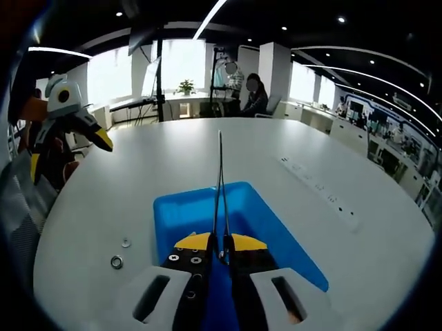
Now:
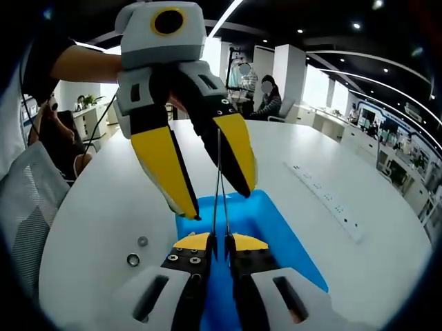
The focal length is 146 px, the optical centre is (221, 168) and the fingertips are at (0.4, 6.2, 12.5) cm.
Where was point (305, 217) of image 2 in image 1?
[297, 208]
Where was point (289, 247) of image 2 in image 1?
[280, 240]
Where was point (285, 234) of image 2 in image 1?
[275, 228]
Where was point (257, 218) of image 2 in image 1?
[244, 212]
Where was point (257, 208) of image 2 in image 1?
[243, 201]
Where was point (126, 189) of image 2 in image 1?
[112, 191]
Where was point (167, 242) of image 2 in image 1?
[149, 241]
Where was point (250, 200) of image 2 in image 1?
[235, 193]
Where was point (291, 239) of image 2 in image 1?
[282, 233]
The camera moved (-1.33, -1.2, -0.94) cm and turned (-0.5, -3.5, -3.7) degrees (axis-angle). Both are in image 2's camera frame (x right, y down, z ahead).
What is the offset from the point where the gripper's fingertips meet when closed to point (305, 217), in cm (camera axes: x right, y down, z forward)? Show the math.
Match in image 1: (297, 208)
Lens distortion: too large to triangulate
Depth by eye ≈ 21.9 cm
Right of the camera ≈ 15.0 cm
Down from the camera ≈ 8.7 cm
From the fingertips = (right, down, depth) - fingertips = (15.0, 8.7, 21.9) - (0.4, 6.2, 12.5) = (14.6, 2.5, 9.4) cm
Would the fingertips close on that exact spot? no
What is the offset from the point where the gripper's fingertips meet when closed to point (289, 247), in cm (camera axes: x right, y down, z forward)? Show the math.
Match in image 1: (280, 240)
Lens distortion: too large to triangulate
Depth by eye ≈ 13.8 cm
Right of the camera ≈ 7.8 cm
Down from the camera ≈ 9.1 cm
From the fingertips = (right, down, depth) - fingertips = (7.8, 9.1, 13.8) - (0.4, 6.2, 12.5) = (7.4, 2.9, 1.3) cm
Would the fingertips close on that exact spot? no
